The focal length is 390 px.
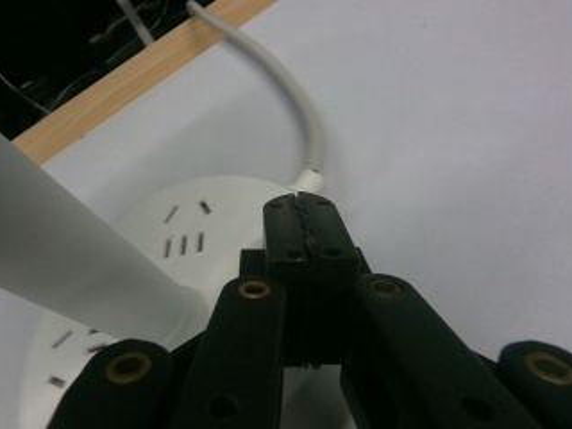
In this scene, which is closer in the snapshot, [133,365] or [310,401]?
[133,365]

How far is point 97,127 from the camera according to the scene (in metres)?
0.247

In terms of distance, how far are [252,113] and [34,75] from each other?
165.2cm

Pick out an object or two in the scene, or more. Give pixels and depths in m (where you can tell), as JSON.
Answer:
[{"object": "pale stem", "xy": [6, 235], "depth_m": 0.062}, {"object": "white cable", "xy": [311, 117]}]

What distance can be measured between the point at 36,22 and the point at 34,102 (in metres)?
0.320

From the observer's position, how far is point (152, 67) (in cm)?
29.2

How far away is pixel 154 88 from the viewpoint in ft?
0.820

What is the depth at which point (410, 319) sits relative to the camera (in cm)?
6.2

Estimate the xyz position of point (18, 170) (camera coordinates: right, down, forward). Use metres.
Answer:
(-0.045, -0.007, 0.062)

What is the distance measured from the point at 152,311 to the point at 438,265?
0.310 ft

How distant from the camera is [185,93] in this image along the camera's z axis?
9.27 inches

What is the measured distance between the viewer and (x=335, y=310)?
0.079 metres

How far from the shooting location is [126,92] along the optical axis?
0.260 metres

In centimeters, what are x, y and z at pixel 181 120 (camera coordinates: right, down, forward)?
(-6.1, -5.5, 22.3)

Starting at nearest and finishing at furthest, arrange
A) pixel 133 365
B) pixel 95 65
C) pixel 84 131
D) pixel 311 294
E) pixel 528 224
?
pixel 133 365
pixel 311 294
pixel 528 224
pixel 84 131
pixel 95 65

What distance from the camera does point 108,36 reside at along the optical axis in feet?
4.759

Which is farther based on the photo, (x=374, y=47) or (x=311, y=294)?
(x=374, y=47)

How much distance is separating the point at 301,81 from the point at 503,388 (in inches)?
7.35
